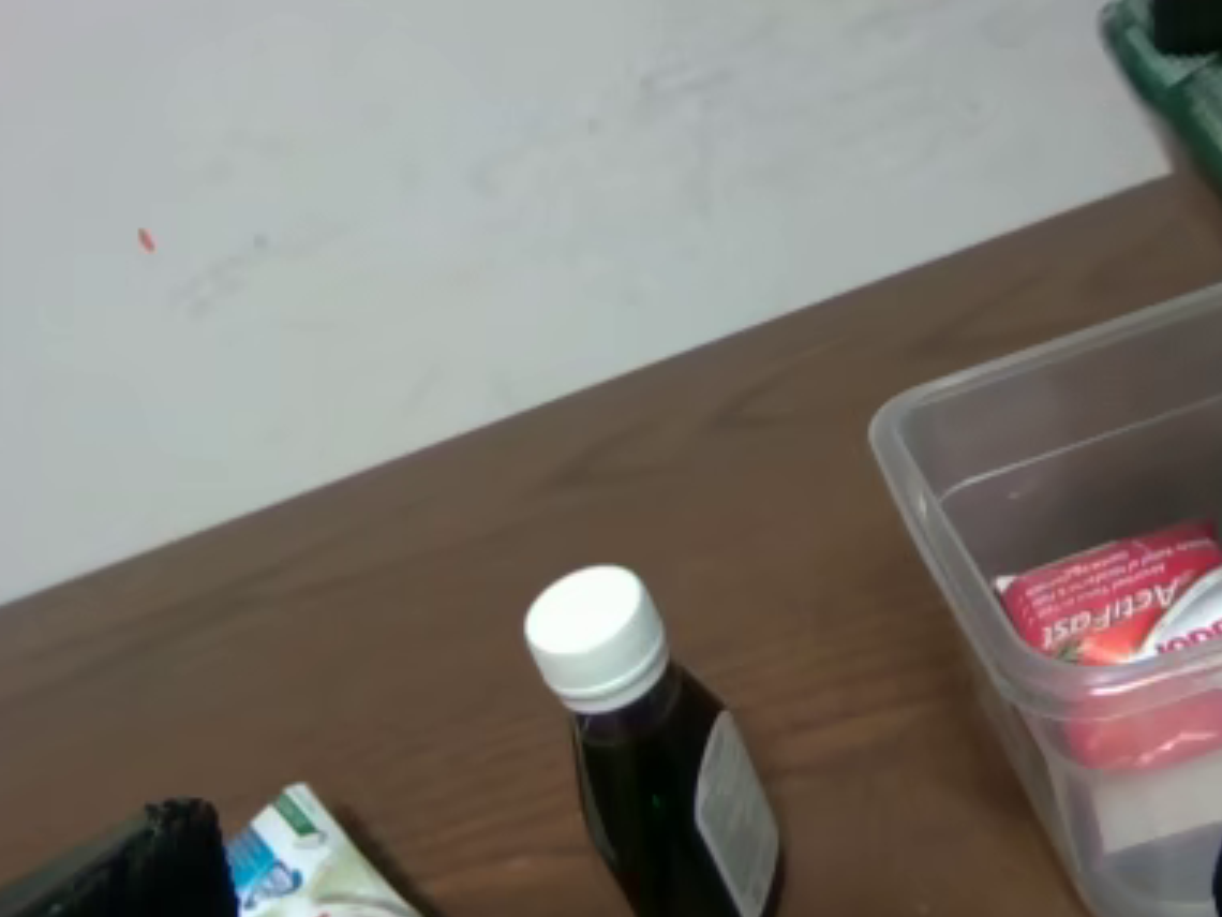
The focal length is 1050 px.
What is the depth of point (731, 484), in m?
0.49
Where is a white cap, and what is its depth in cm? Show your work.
Pixel: (596, 622)
Endpoints: (566, 576), (629, 703)
Apparent size = √((629 - 566)² + (703 - 576)²) = 142 px
True size ≈ 3.3 cm
Depth = focal length · true size / apparent size = 1050 · 3.3 / 142 = 24.4 cm
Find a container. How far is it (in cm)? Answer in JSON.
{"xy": [1152, 423], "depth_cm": 31.4}
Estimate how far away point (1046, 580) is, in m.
0.31
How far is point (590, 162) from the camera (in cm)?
56.4
